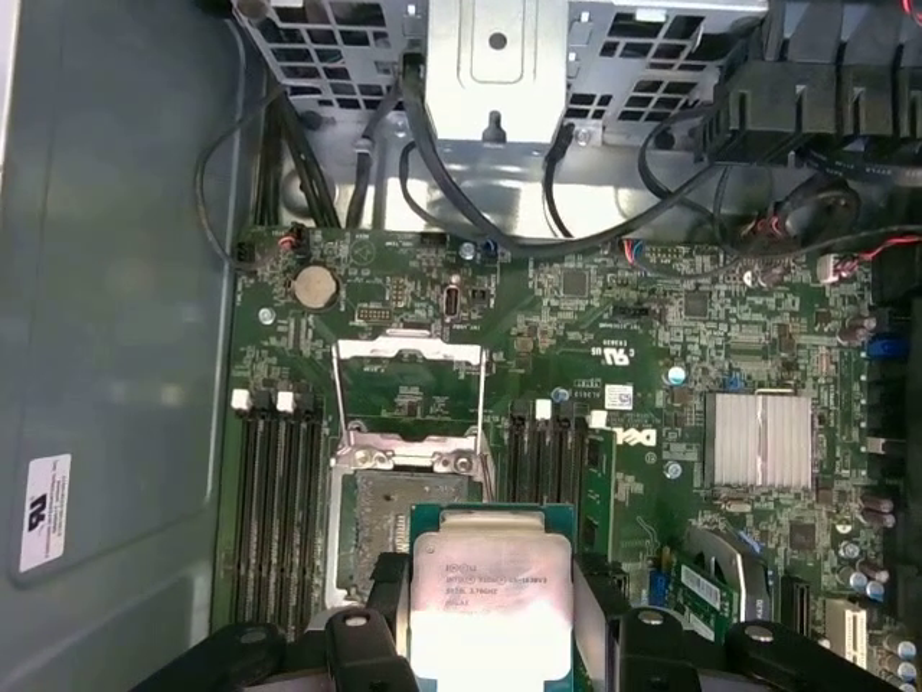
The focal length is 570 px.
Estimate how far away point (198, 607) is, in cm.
25.8
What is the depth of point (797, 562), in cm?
26.1
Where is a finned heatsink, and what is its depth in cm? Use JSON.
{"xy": [758, 441], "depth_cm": 25.5}
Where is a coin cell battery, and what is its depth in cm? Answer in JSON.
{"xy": [313, 284], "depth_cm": 26.7}
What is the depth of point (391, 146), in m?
0.292
